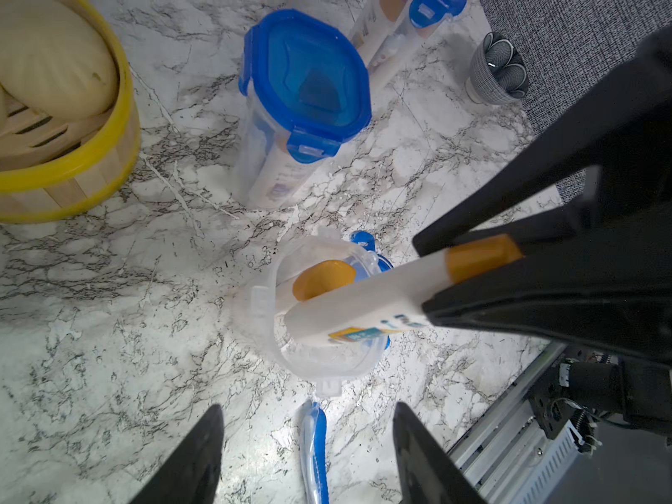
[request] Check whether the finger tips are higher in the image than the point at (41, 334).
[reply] No
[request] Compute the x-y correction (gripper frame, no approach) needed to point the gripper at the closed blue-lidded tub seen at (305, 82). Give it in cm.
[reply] 0.2 centimeters right, 9.9 centimeters up
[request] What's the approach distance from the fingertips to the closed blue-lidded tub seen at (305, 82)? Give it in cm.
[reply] 13.7 centimeters
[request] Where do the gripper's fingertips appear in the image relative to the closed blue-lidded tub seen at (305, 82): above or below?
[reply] Below
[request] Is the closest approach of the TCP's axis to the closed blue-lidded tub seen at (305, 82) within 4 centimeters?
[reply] No
